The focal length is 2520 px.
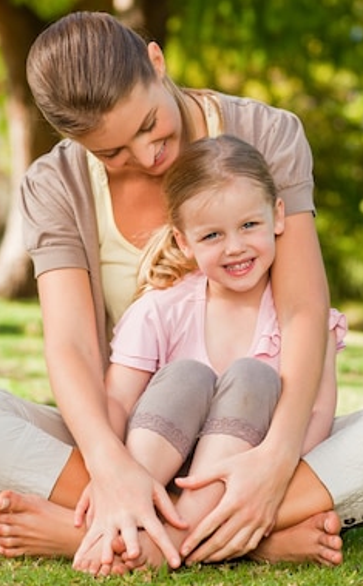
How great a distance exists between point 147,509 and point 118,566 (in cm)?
14

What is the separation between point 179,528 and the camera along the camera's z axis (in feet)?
18.8

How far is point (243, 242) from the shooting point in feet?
20.5

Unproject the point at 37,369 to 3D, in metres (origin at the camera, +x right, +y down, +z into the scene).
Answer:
(-0.76, 0.41, 13.37)

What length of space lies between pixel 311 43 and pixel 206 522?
17.1 m

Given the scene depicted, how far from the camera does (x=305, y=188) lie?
259 inches

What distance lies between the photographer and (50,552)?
581 centimetres

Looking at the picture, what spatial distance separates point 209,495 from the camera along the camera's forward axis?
5.75 m

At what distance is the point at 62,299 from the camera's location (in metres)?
6.38

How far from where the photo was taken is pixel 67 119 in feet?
19.5

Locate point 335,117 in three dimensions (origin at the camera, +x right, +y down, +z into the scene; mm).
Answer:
(1639, -1860, 26683)

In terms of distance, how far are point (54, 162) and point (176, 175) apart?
1.65ft

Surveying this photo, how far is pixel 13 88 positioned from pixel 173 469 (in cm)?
1671

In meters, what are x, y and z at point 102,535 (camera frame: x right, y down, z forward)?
(-0.18, 0.54, 5.62)

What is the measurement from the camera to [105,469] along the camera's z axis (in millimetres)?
5662

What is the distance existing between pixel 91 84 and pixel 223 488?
0.99 m

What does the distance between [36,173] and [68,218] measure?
183 mm

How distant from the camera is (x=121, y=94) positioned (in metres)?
5.92
